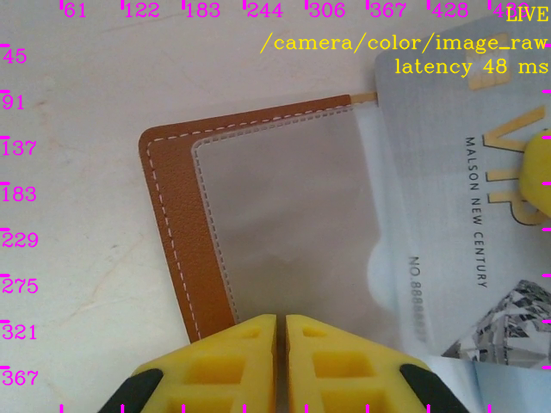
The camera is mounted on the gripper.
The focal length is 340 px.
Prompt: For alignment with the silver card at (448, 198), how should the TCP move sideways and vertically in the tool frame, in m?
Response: Right: 0.043 m, then up: 0.036 m

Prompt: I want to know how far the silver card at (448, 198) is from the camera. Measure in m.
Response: 0.088 m

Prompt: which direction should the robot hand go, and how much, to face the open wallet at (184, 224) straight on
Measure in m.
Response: Left: 0.026 m, then up: 0.029 m

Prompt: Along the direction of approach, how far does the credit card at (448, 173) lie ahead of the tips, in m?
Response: 0.014 m

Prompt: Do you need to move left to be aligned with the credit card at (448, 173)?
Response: No

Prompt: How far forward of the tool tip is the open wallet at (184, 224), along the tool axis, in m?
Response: 0.009 m

